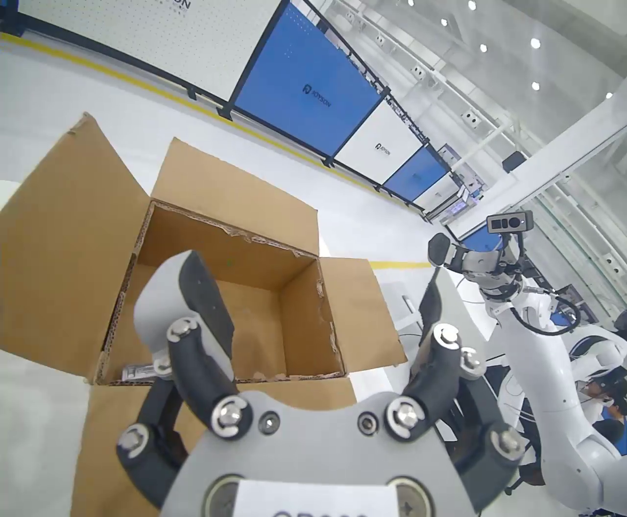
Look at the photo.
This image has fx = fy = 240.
> Please report the distance between the lens and pixel x=406, y=195.
15.5 ft.
> Looking at this photo, what's the depth of pixel x=299, y=251?
1.5 ft.
> Please give distance of pixel x=179, y=290 from pixel x=394, y=383.
5.9 ft.
> Compute the depth of pixel x=373, y=255 in camera coordinates.
8.5 ft.
> At what distance from the camera does pixel x=335, y=81 appear?
7.6 ft.
> closer to camera: pixel x=394, y=383 or pixel x=491, y=162?
Pixel x=394, y=383.
> I need to know if pixel x=179, y=290 is closer than 0.1 ft to the camera.
No.
